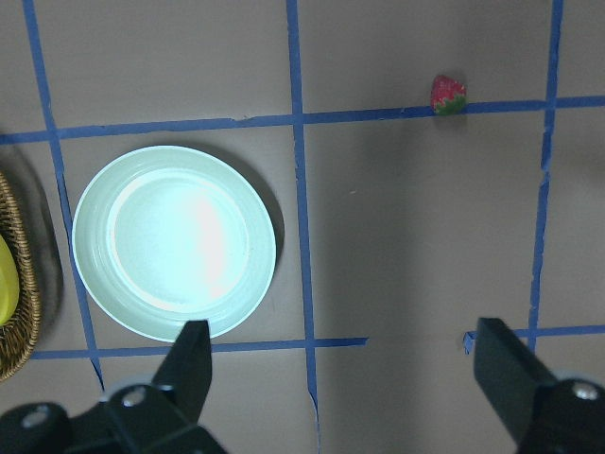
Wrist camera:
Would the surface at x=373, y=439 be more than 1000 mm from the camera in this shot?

No.

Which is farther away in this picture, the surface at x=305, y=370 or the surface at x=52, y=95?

The surface at x=305, y=370.

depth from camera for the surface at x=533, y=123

About 421 mm.

